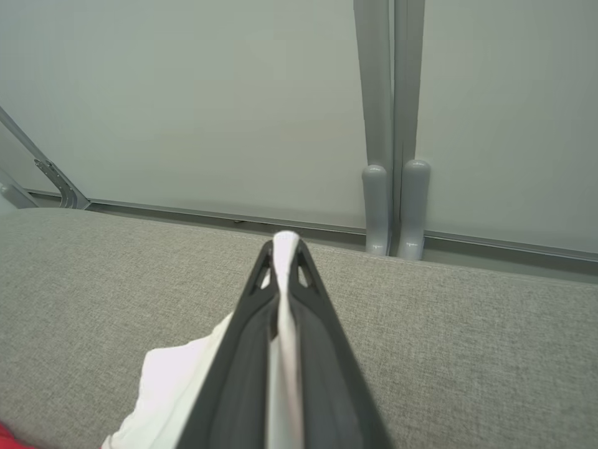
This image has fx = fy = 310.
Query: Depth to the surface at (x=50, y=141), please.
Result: approx. 30.3 inches
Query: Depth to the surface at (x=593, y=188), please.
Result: approx. 15.7 inches
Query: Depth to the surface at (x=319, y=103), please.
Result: approx. 17.1 inches
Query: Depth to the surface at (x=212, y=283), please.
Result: approx. 9.6 inches
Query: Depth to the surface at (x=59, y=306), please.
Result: approx. 9.8 inches
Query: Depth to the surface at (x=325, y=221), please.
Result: approx. 24.2 inches
